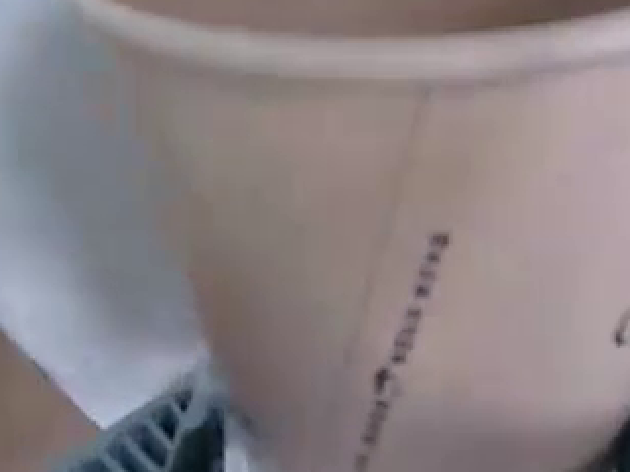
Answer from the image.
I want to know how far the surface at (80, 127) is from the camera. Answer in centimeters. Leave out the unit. 15.0
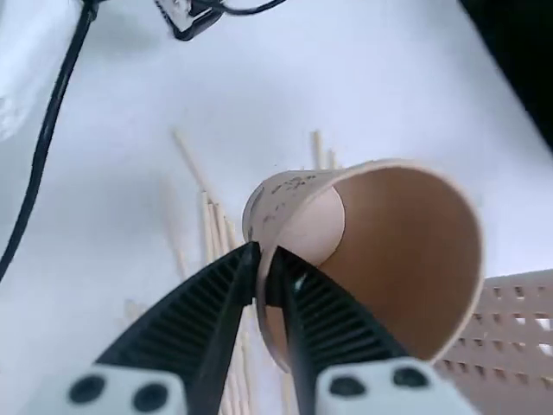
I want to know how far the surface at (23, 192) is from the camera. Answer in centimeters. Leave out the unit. 27.1
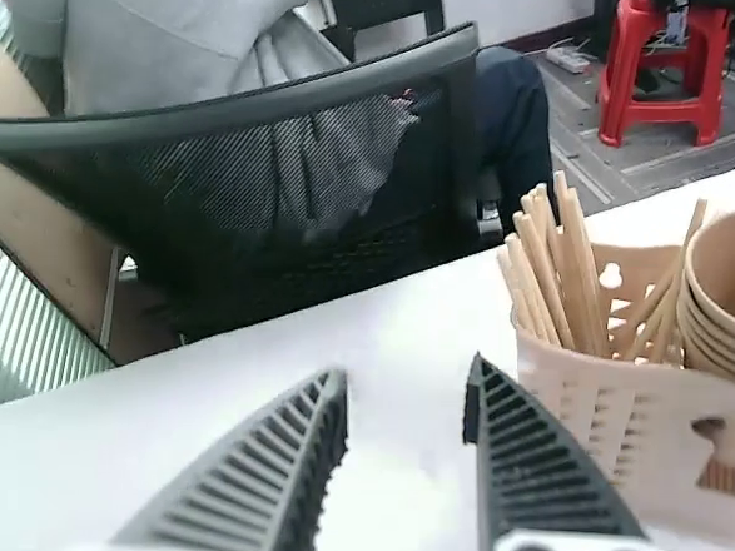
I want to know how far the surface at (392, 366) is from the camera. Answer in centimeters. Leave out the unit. 45.3
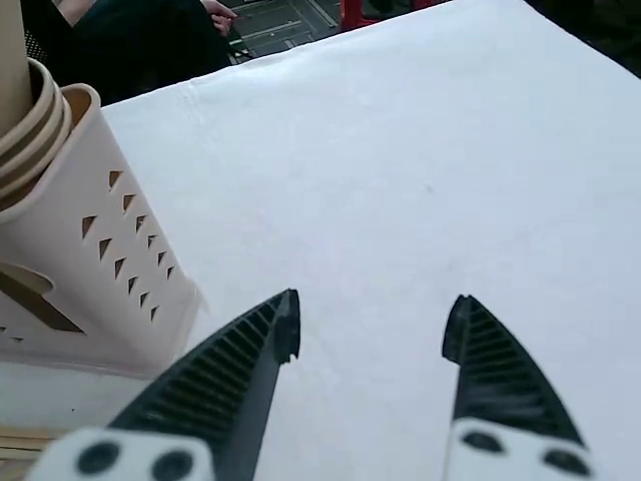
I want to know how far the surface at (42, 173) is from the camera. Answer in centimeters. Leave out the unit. 16.1
